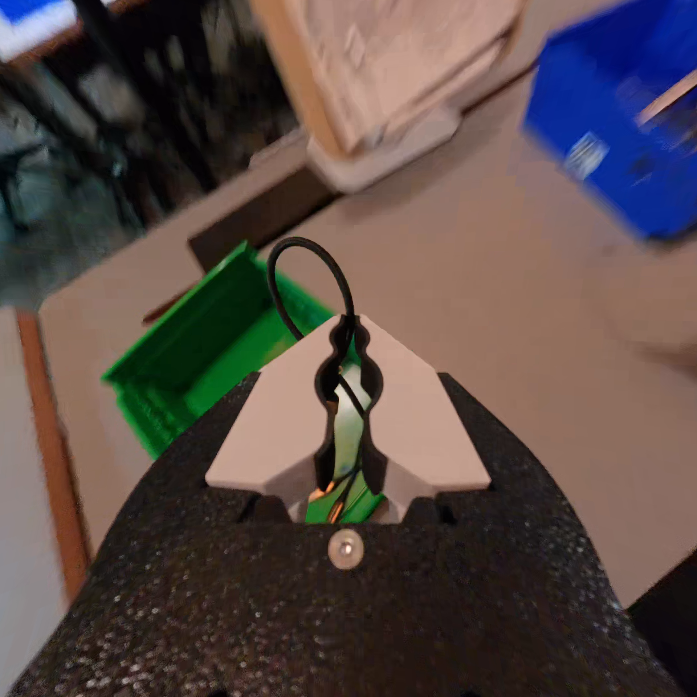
Relative to the camera, the point at (x=263, y=223) sits at a depth of 488 millimetres.
In the real scene, the green bin seen at (x=211, y=339) and the point at (x=650, y=296) are separated by 544 millimetres, point to point.
In this image, the depth of the point at (x=9, y=370) is roughly 430 millimetres.
Measured from the camera, the green bin seen at (x=211, y=339) is 385 millimetres away.
